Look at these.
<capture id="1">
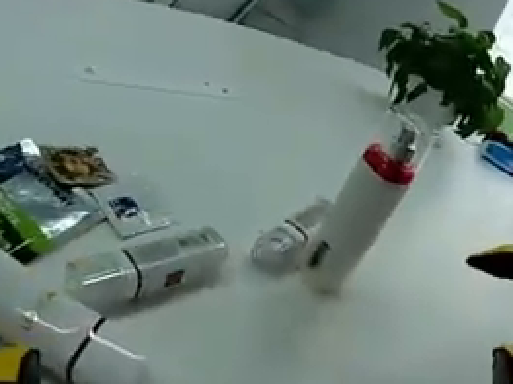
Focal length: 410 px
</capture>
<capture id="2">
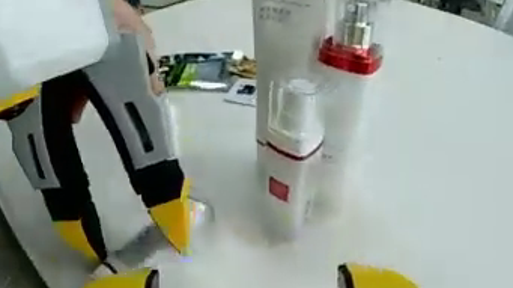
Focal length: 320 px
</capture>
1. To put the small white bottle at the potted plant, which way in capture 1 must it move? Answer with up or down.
Up
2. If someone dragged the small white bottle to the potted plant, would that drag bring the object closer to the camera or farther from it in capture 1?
Farther
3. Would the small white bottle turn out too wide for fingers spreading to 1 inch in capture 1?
Yes
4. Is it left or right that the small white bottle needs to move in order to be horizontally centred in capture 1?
Left
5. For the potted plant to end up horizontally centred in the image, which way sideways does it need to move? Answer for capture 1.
Left
